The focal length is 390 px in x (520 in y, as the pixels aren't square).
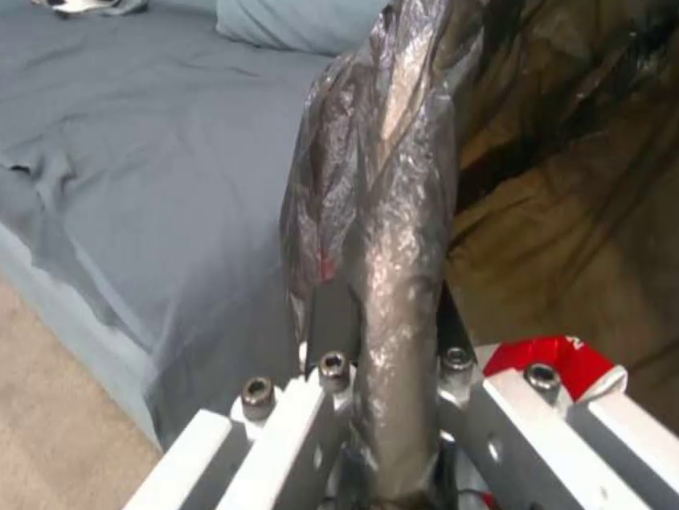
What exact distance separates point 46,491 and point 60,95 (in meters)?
0.463

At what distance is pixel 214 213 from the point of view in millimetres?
423

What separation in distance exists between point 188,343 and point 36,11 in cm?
116.4

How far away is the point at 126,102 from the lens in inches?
24.83

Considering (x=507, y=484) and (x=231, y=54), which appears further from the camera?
(x=231, y=54)

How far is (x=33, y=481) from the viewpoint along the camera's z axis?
525 mm

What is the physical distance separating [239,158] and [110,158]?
16.4 centimetres

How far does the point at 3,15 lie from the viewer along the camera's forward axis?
1.041 metres

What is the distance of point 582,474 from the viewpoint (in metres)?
0.068

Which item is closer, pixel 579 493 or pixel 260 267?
pixel 579 493

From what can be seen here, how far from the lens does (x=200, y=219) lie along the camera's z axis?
41.5cm

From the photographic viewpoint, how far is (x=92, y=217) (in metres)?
0.414

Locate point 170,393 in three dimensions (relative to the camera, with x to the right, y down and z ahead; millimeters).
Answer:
(-143, 88, 330)

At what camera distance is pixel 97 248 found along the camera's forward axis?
1.272ft

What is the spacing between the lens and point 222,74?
2.400 feet

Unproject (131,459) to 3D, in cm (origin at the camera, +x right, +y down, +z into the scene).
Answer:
(-30.3, 22.3, 56.3)

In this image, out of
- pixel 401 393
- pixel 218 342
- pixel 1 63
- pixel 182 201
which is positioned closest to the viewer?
pixel 401 393

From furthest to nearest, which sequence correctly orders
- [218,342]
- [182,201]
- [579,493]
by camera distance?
[182,201]
[218,342]
[579,493]

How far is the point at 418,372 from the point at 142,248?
1.162 ft

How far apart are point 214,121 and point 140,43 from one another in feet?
1.434

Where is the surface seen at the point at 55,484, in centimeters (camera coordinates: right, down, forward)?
(-38.4, 23.3, 52.3)

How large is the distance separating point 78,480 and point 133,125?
381mm

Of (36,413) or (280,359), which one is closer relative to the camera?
(280,359)
